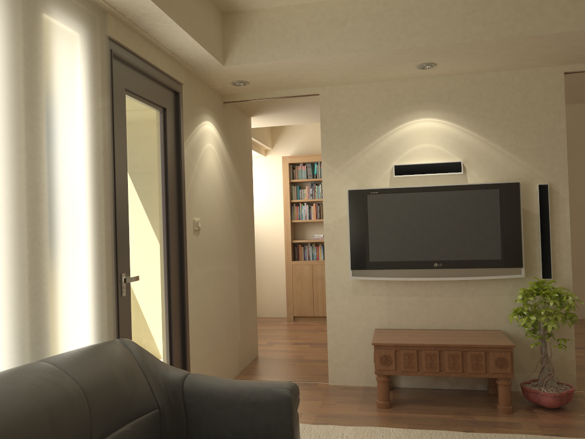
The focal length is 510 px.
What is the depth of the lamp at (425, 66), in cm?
393.7
